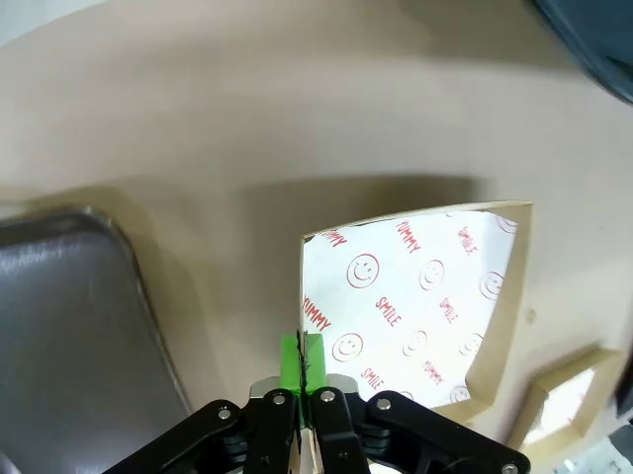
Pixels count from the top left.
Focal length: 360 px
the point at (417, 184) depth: 19.0 cm
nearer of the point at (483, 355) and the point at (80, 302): the point at (80, 302)
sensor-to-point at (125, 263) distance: 17.7 cm
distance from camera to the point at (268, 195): 17.9 cm
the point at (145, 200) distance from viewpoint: 17.0 cm
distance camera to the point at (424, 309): 19.2 cm
